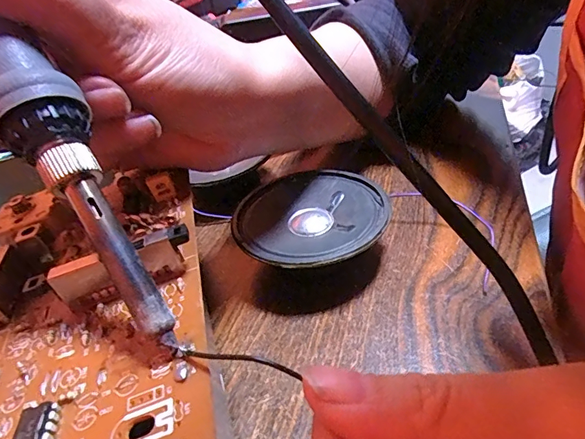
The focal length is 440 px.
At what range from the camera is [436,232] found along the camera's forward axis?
219mm

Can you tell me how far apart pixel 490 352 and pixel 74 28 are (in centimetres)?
17.1

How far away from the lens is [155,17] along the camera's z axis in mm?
144

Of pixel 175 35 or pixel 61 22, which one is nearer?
pixel 61 22

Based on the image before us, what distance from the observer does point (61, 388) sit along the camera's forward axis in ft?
0.35

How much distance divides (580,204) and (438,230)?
7.6 cm

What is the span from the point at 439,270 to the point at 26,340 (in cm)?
15.8

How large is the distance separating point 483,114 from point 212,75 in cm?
24.4

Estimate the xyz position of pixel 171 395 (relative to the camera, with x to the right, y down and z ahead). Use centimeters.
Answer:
(-2.6, 3.9, 9.8)

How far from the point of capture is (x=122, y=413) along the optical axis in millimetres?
98

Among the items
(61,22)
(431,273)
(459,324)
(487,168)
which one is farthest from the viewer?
(487,168)

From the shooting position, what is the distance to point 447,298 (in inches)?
7.23

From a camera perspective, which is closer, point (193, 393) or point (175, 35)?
point (193, 393)

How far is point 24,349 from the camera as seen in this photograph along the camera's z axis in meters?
0.12

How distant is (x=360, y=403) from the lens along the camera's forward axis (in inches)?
3.22

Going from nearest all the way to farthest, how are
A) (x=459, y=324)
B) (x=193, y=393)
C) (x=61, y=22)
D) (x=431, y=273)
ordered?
(x=193, y=393)
(x=61, y=22)
(x=459, y=324)
(x=431, y=273)

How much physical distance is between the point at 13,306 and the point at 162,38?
0.306ft

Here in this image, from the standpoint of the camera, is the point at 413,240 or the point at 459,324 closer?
the point at 459,324

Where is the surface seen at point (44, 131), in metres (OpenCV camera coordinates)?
(-0.059, -0.021, 0.108)

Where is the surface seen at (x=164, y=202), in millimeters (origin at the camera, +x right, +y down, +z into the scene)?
(-47, -6, 163)

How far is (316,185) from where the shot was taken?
23.2 centimetres

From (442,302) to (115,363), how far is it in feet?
0.42

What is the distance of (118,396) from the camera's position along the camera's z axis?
101 mm
